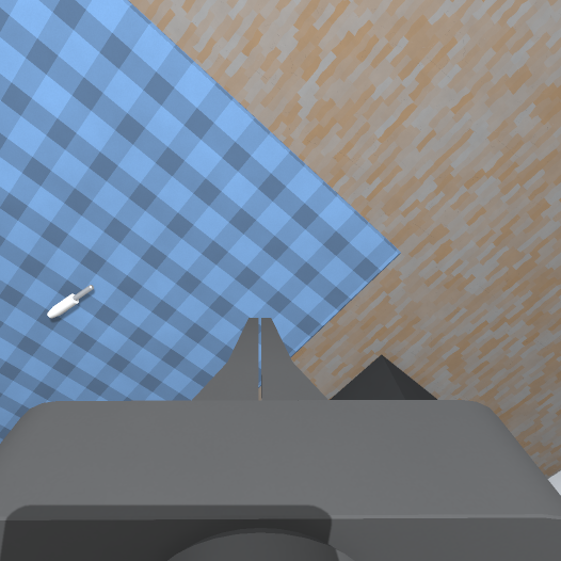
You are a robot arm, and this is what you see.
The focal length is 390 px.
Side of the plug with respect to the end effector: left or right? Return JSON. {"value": "left"}
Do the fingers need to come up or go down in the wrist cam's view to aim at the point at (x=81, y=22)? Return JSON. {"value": "up"}
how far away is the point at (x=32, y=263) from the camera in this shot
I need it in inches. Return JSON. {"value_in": 11.4}
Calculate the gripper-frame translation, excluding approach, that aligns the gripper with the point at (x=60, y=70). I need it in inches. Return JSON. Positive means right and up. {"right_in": -4.9, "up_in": 4.7}
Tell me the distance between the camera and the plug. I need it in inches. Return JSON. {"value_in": 11.6}
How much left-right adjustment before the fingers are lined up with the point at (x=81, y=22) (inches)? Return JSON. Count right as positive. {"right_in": -4.2}
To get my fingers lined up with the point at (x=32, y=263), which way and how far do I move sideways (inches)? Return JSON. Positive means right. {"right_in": -6.7}
